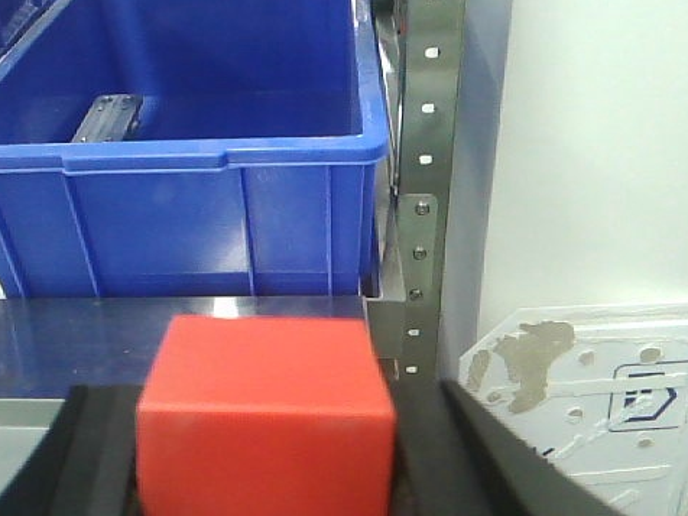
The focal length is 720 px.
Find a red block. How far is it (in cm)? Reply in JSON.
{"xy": [265, 479], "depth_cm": 8.8}
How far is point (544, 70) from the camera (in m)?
0.692
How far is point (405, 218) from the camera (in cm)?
68.5
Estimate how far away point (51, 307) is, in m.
0.586
